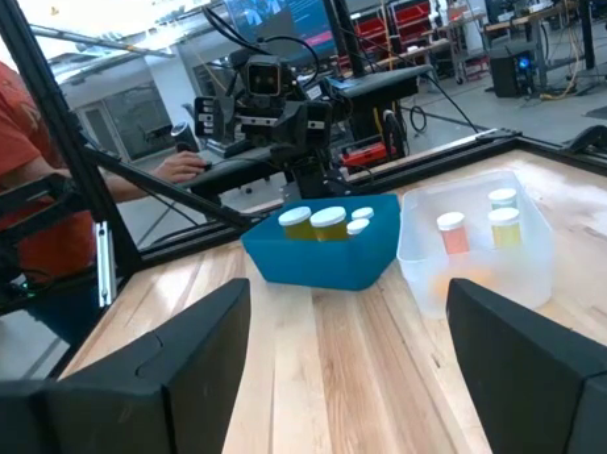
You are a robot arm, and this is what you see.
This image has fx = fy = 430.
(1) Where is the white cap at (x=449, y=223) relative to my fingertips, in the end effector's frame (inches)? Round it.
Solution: right 5 inches; down 4 inches; forward 12 inches
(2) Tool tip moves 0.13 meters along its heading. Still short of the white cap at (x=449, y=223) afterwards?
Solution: yes
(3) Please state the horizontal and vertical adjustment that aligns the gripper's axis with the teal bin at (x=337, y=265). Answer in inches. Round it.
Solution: right 1 inch; down 6 inches
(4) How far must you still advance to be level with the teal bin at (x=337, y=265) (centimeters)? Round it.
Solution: 34 centimeters
